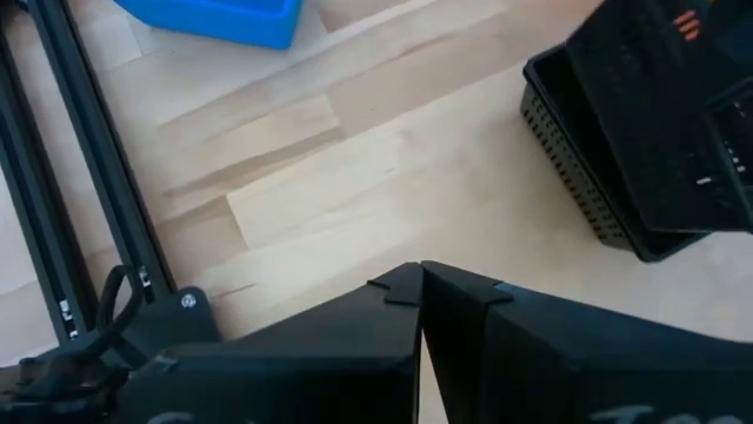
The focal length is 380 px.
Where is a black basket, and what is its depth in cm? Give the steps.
Position in the image: (555, 107)
Endpoints: (525, 68), (666, 256)
Apparent span = √((666 - 525)² + (256 - 68)²) = 235 px
Real span ≈ 15.6 cm
Depth = focal length · real span / apparent span = 380 · 15.6 / 235 = 25.2 cm
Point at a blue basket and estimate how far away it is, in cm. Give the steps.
Position in the image: (257, 22)
Endpoints: (147, 24), (297, 24)
Apparent span = 297 - 147 = 150 px
Real span ≈ 11.9 cm
Depth = focal length · real span / apparent span = 380 · 11.9 / 150 = 30.1 cm
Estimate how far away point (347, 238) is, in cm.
29.8
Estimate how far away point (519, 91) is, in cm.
33.3
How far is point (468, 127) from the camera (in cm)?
32.3
